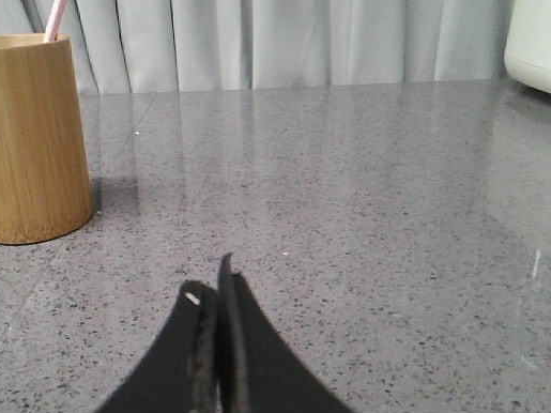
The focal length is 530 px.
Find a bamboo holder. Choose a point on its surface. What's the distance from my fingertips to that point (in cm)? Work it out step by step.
Where the fingertips would meet: pixel (218, 319), depth ≈ 11.7 cm
Bamboo holder: pixel (21, 139), depth ≈ 33.2 cm
Ahead = object depth - fingertip depth = 33.2 - 11.7 = 21.5 cm
Right of the fingertips ≈ -11.8 cm
Down from the fingertips ≈ -5.4 cm
Total distance = √(ahead² + right² + down²) = √(21.5² + (-11.8)² + (-5.4)²) = 25.1 cm
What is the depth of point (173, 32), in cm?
75.0
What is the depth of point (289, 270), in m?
0.312
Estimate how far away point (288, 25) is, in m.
0.731
